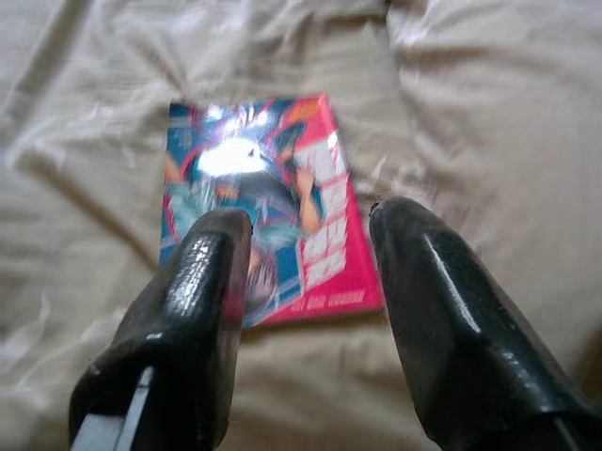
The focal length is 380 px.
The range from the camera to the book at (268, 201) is 29.4 cm.
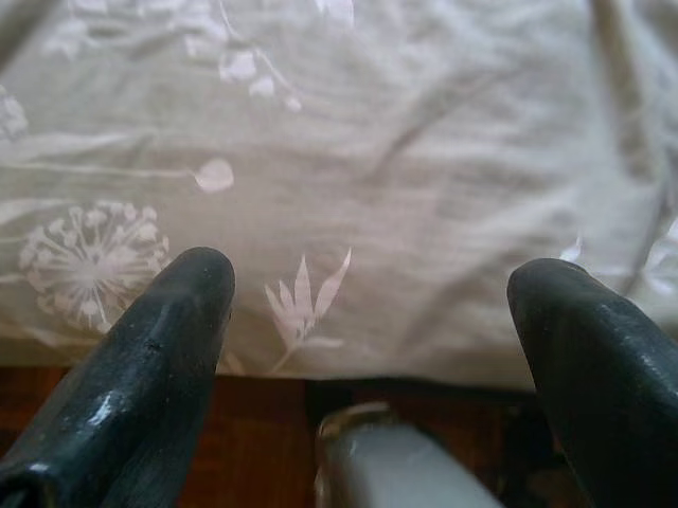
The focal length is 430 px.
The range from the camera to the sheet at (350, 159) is 26.0 cm.
